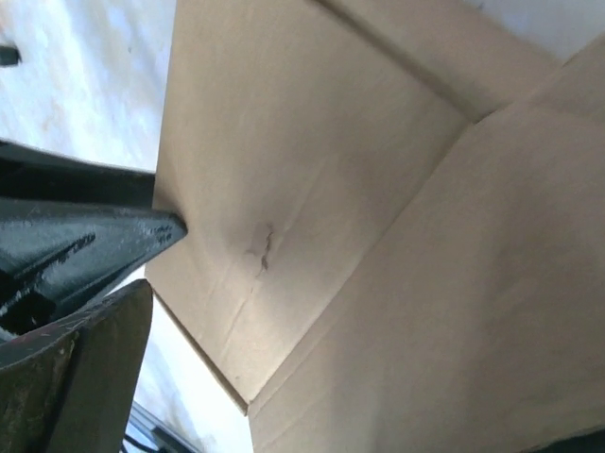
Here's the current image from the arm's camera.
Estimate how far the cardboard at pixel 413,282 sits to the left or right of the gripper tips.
Right: 1.4 in.
